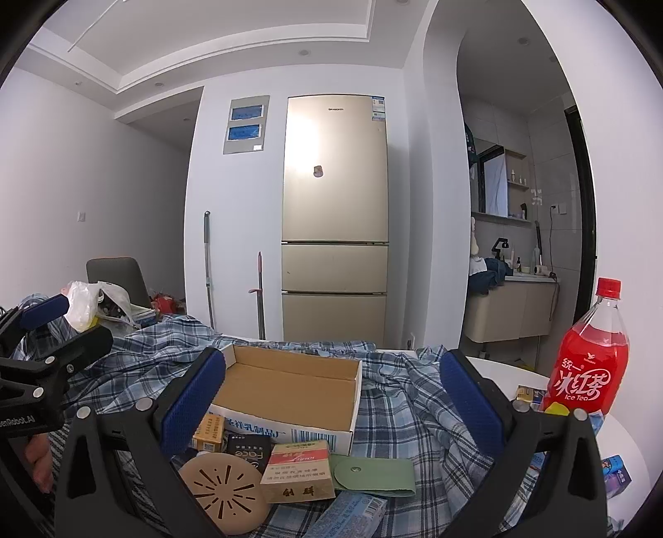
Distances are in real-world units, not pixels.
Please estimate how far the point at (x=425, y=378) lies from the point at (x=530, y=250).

2.028 m.

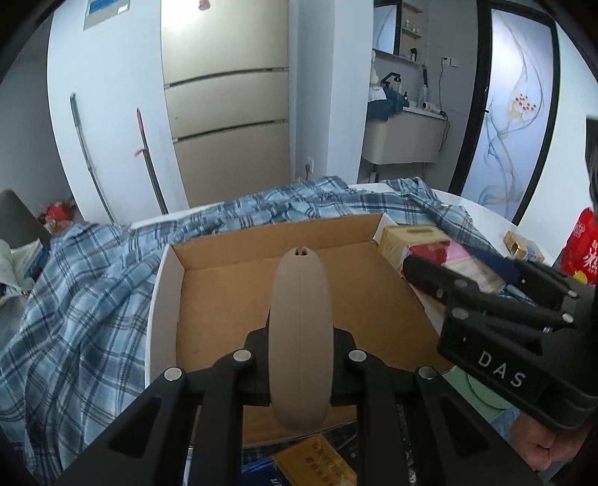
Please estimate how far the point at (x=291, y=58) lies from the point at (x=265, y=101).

0.658 m.

